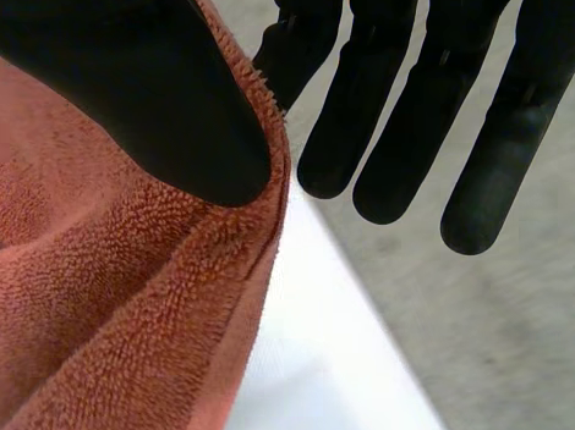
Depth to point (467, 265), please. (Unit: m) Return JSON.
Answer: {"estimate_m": 0.618}
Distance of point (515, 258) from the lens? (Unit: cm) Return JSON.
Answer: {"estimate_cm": 58.4}
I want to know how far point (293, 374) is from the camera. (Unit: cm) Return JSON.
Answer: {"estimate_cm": 49.9}
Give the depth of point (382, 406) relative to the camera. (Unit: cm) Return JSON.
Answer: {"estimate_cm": 56.8}
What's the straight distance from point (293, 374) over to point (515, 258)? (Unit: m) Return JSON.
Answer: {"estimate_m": 0.314}
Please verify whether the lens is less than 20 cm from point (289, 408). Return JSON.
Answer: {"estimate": false}
